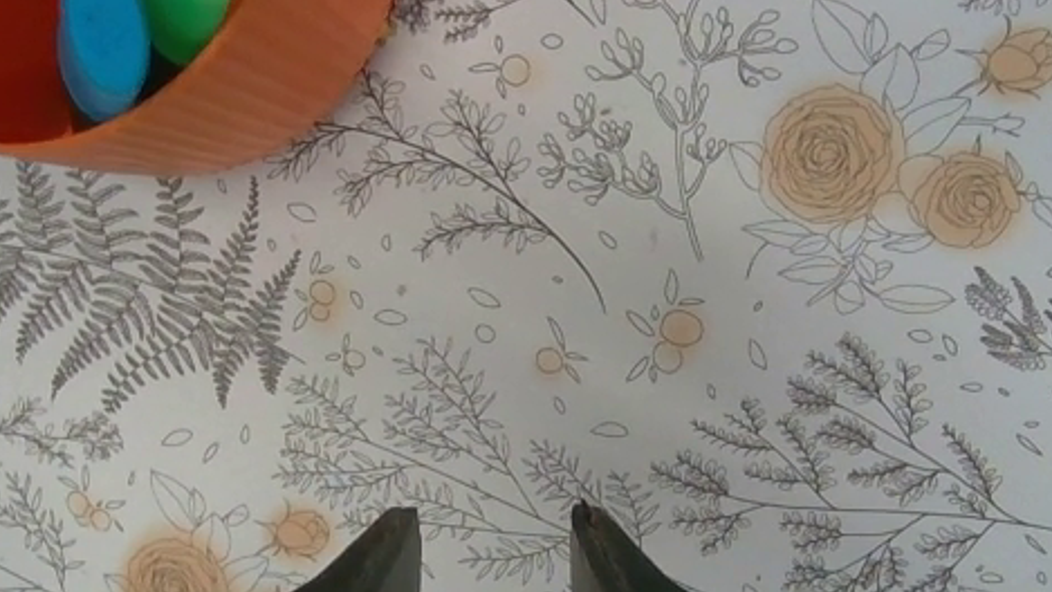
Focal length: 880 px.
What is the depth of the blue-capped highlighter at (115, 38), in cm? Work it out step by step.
True span ≈ 1.6 cm
Edges: (59, 38), (149, 38)
Span in pixels = 149 - 59 = 90 px
Depth = focal length × true span / span in pixels = 880 × 1.6 / 90 = 15.6 cm
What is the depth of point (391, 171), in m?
0.282
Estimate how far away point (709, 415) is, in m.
0.276
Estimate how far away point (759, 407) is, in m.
0.272
